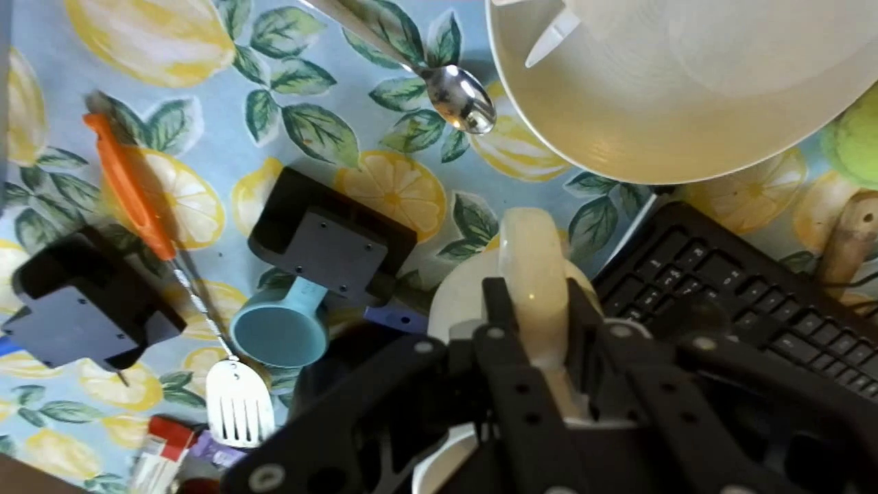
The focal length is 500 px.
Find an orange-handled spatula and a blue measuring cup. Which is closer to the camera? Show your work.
Orange-handled spatula: at (130, 193), depth: about 32.2 cm
Blue measuring cup: at (280, 334), depth: about 37.1 cm
Comparison: 32.2 < 37.1
Answer: orange-handled spatula
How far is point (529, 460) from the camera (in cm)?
7.7
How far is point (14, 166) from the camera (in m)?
0.323
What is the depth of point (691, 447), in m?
0.080
